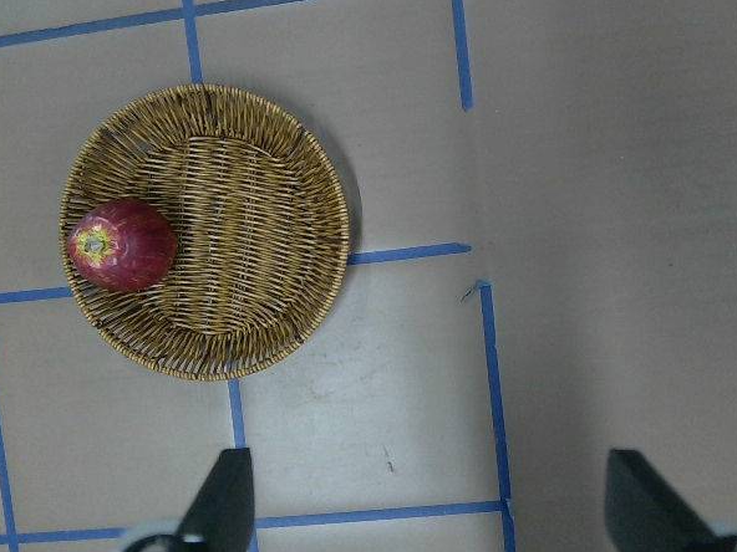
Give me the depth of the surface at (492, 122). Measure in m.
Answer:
approx. 0.509 m
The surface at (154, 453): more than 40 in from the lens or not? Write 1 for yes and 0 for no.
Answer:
0
